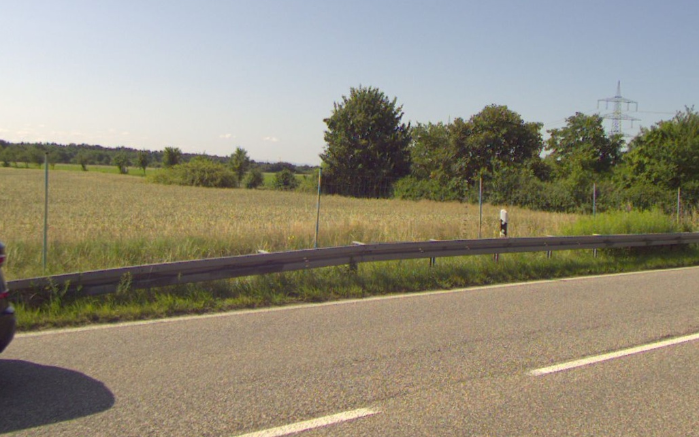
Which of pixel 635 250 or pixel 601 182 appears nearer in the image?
pixel 635 250

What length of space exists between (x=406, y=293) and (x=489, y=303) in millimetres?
1333

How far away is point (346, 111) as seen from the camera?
58452 millimetres

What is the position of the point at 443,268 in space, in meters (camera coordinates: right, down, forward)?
(1.70, 0.88, 12.51)

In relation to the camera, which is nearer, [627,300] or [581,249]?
[627,300]

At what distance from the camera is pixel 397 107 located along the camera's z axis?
61.3m

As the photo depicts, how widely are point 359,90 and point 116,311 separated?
55412 mm

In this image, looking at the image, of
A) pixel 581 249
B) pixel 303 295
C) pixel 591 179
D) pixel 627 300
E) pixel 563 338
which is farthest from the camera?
pixel 591 179

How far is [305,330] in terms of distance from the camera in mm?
7793

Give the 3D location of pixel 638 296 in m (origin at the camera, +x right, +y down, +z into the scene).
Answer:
(4.61, 1.20, 11.27)

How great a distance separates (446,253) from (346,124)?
4482cm

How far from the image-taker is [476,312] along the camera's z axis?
9379 mm

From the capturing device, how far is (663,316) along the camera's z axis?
9.47 metres

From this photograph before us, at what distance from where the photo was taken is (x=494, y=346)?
24.4ft

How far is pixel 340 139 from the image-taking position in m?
58.2

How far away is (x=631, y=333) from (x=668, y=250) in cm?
1130

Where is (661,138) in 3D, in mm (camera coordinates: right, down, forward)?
(19488, -4856, 44040)

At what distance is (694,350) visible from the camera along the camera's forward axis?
7.43 m

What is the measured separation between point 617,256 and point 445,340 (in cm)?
1041

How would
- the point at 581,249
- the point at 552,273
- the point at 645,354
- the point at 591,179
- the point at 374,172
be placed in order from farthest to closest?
the point at 374,172
the point at 591,179
the point at 581,249
the point at 552,273
the point at 645,354

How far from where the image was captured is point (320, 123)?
61.6 m

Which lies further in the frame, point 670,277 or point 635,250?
point 635,250

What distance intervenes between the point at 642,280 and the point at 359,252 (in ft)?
18.9
